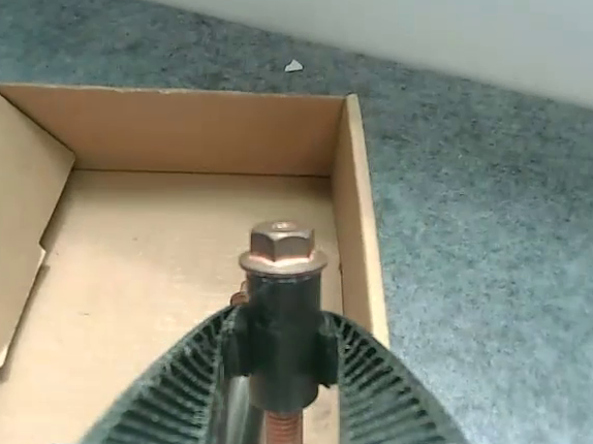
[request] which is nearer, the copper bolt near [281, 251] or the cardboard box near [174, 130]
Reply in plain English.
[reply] It's the copper bolt.
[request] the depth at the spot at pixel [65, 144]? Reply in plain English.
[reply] It's 21.5 centimetres away.
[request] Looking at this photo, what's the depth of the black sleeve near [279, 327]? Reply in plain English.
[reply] 10.3 centimetres or so.
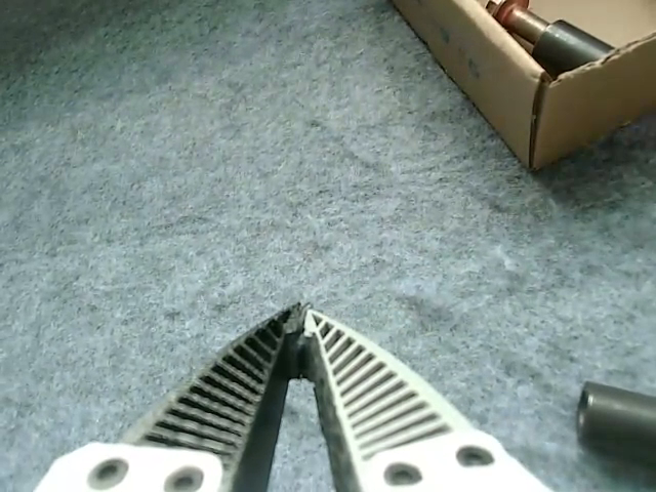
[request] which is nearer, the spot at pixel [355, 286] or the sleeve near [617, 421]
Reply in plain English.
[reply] It's the sleeve near [617, 421].
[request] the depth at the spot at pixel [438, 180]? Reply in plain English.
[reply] It's 19.3 centimetres away.
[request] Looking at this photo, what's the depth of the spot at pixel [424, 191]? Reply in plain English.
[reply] 19.3 centimetres or so.
